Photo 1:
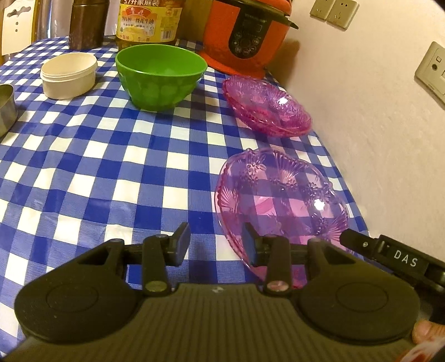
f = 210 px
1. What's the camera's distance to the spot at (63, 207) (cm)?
17.3
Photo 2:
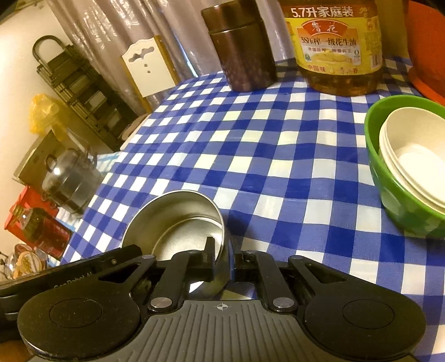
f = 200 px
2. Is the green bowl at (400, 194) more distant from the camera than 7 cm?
yes
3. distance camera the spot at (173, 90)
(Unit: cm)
54.3
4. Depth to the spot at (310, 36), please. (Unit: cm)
22.5
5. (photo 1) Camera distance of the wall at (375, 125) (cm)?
29.0
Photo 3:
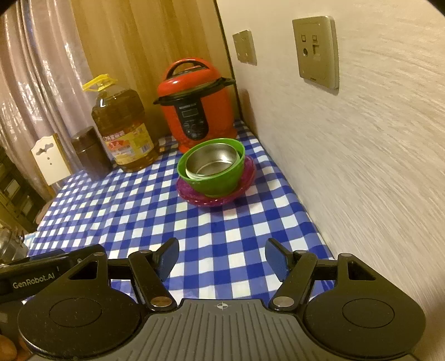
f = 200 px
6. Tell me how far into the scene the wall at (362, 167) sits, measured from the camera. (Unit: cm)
18.9
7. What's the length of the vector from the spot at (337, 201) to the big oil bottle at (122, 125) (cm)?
60.1
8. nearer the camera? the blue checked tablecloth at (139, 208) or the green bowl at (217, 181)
green bowl
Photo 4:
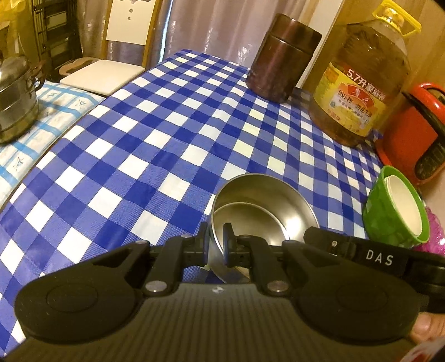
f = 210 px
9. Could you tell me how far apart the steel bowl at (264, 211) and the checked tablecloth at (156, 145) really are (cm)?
15.7
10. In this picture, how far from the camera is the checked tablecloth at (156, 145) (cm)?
25.8
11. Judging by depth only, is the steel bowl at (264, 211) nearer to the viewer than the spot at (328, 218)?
yes
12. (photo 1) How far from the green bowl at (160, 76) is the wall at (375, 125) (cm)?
36.9
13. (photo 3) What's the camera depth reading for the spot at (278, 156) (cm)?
50.2
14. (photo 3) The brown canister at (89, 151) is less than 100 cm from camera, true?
yes
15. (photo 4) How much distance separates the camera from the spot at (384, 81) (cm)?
27.3
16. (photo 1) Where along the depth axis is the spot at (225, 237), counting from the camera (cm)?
19.4
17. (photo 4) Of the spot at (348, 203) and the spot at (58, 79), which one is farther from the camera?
spot at (58, 79)
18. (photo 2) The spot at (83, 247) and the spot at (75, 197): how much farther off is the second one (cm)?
48.1
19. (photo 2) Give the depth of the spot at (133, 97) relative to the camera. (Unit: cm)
177.4
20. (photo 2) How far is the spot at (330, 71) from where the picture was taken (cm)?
25.3
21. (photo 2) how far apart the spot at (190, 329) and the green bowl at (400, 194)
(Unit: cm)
14.1
